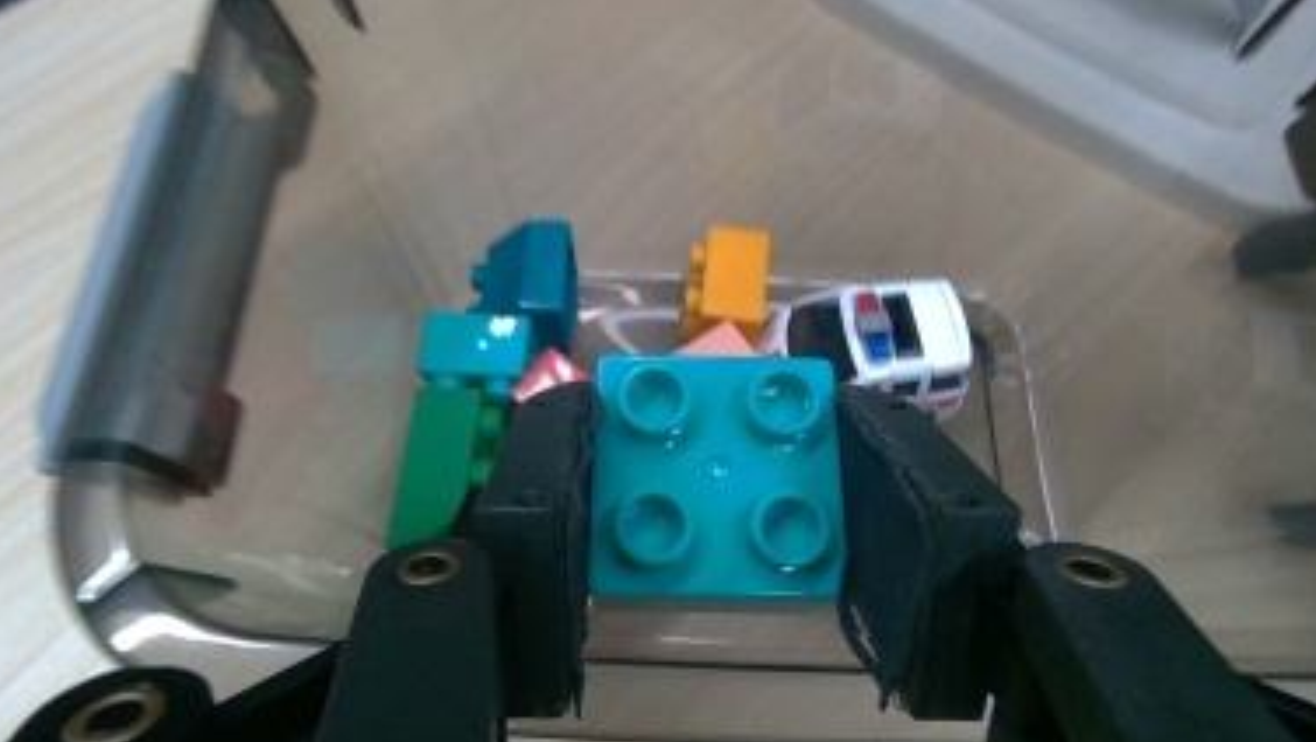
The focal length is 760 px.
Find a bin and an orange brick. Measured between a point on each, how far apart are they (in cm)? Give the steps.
Bin: pixel (152, 341), depth ≈ 12.4 cm
Orange brick: pixel (729, 278), depth ≈ 23.3 cm
Gap across the image ≈ 11.1 cm
Depth gap = 23.3 − 12.4 = 10.9 cm
Straight-line distance = √(gap across the image² + depth gap²) = √(11.1² + 10.9²) = 15.6 cm
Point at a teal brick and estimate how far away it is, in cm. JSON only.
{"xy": [712, 481], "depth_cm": 10.4}
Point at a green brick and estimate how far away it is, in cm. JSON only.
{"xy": [439, 463], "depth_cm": 20.9}
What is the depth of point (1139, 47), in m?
0.310
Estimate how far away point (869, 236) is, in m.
0.281
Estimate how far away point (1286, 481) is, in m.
0.249
